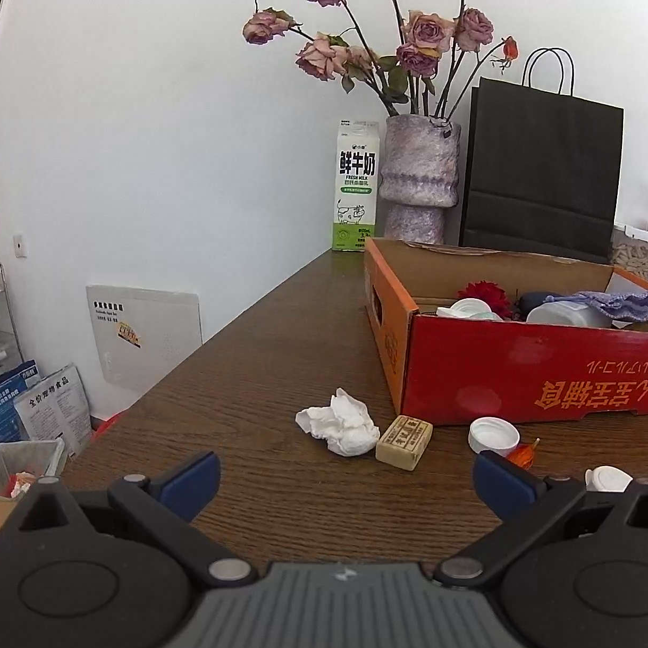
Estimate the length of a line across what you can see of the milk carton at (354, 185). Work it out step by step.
Actual span ≈ 6.9 cm
Edges: (335, 185), (377, 186)
Apparent span = √((377 − 335)² + (186 − 185)²) = 42 px
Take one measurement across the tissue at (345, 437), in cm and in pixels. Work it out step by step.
Actual span ≈ 3.0 cm
Edges: (327, 407), (356, 455)
Apparent span = √((356 − 327)² + (455 − 407)²) = 56 px
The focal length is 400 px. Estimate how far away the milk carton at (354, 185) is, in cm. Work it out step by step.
Depth = focal length × actual span ÷ apparent span = 400 × 6.9 ÷ 42 = 65.7 cm
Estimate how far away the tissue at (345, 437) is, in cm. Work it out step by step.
Depth = focal length × actual span ÷ apparent span = 400 × 3.0 ÷ 56 = 21.4 cm
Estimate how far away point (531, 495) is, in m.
0.094
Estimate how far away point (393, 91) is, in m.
0.522
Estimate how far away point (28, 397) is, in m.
0.940
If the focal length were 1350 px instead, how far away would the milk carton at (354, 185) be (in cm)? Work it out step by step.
Depth = focal length × actual span ÷ apparent span = 1350 × 6.9 ÷ 42 = 221.8 cm
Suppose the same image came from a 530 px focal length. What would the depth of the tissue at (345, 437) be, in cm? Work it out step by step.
Depth = focal length × actual span ÷ apparent span = 530 × 3.0 ÷ 56 = 28.4 cm
